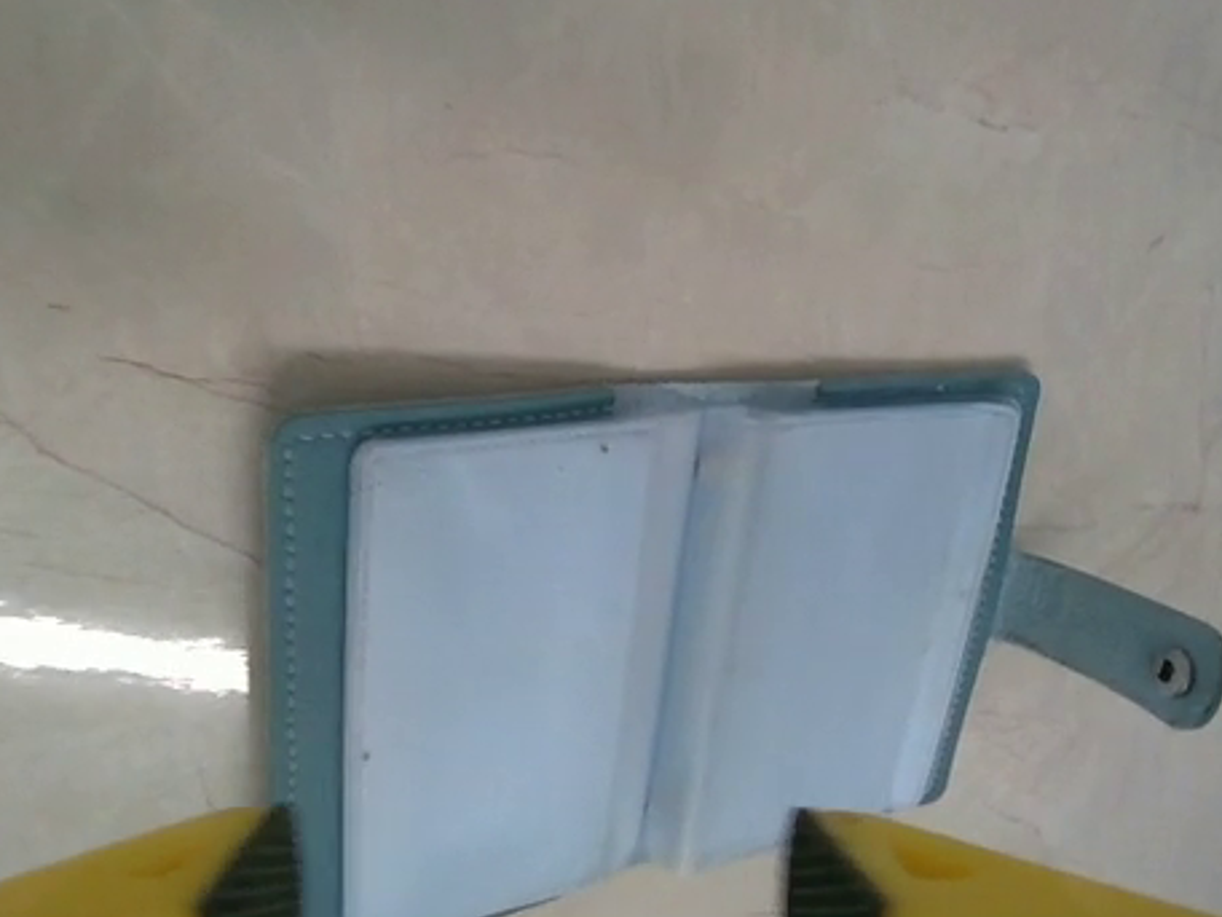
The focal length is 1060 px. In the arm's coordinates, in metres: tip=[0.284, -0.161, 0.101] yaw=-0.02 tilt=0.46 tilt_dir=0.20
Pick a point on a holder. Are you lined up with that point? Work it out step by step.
Holder: pixel (644, 650)
Spot straight below the gripper: (320, 547)
Error right in the picture ≈ 0.056 m
Error up in the picture ≈ -0.031 m
Picture right, in the arm's axes = (cos(yaw), sin(yaw)) = (cos(-0.02), sin(-0.02)) = (1.000, -0.020)
Picture up, in the arm's axes = (-sin(yaw), cos(yaw)) = (0.020, 1.000)
Move = error right · picture right + error up · picture up = 0.056 · (1.000, -0.020) + (-0.031) · (0.020, 1.000) = (0.055, -0.032) m
Goal = tip + move = (0.284, -0.161) + (0.055, -0.032) = (0.339, -0.193) m
Length of the move = √(0.055² + (-0.032)²) = 0.064 m
Lined up (within 0.02 m)? 0.064 ≥ 0.02, so no
